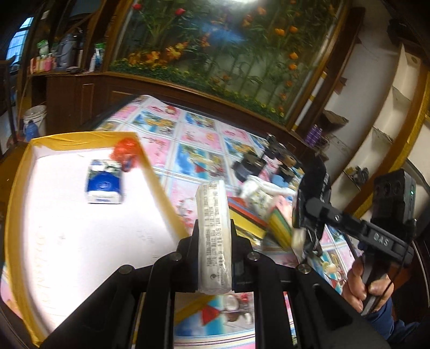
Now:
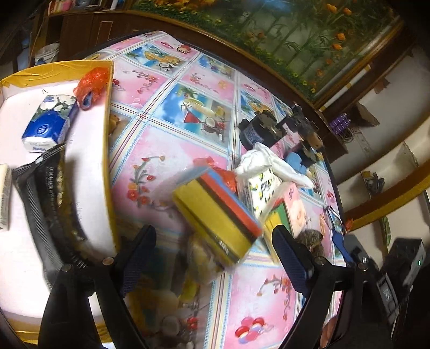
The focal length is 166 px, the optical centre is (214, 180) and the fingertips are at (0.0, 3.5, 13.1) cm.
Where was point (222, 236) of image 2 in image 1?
[250, 230]
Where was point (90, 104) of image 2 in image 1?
[129, 167]
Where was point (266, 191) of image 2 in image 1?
[264, 203]
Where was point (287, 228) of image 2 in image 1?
[284, 223]
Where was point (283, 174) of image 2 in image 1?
[272, 190]
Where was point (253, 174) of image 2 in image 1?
[252, 195]
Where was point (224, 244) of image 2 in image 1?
[253, 234]
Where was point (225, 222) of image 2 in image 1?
[247, 222]
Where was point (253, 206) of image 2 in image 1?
[259, 213]
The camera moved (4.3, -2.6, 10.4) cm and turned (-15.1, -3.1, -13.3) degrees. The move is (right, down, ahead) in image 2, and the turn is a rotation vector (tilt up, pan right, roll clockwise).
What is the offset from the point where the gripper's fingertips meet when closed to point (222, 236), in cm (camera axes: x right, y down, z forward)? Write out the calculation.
Match in image 1: (250, 230)
Lens distortion: small
With the camera's turn undone = (250, 230) rotated by (15.1, 3.1, 13.3) degrees = (250, 193)
Parallax in y = 193 - 236 = -43 px
Pixels from centre = 193 - 180 = 13 px
Depth = (focal length * move down - pixels from centre * move ahead) / parallax = (166 * (-2.6) - 13 * 10.4) / (-43) = (-431.6 - 135.2) / (-43) = -566.8 / (-43) = 13.2 cm
Right of the camera ≈ 0.7 cm
Down from the camera ≈ 4.6 cm
Offset = (right, down, depth) - fingertips = (0.7, 4.6, 13.2) - (0.0, 3.5, 13.1) = (0.7, 1.1, 0.1) cm
Between the fingers? maybe
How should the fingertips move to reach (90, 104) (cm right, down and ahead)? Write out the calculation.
Match in image 1: (129, 167)
Lens distortion: too large to triangulate
Depth ≈ 15.6 cm
Right of the camera ≈ -16.5 cm
Down from the camera ≈ -10.1 cm
Offset = (right, down, depth) - fingertips = (-16.5, -10.1, 15.6) - (0.0, 3.5, 13.1) = (-16.5, -13.6, 2.5) cm
Between the fingers? no
